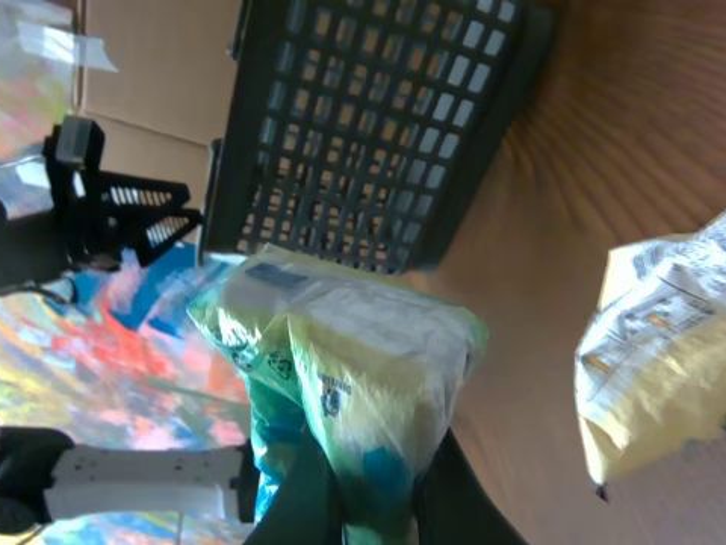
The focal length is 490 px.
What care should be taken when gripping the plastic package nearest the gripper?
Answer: Grip gently to avoid tearing it
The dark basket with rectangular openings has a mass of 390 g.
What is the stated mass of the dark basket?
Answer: The stated mass of the dark basket is 390 g.
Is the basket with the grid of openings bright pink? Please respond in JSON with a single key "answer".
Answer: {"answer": "no"}
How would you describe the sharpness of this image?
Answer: Soft and slightly blurry
From where this photo was taken, how far away is the surface at x=91, y=43, in m? Reply in plain English.
Answer: That's 0.815 metres.
Give me the range from the camera to the packet at pixel x=353, y=364. (Unit: m) Reply in plain English.
Answer: Roughly 0.075 metres from the viewpoint.
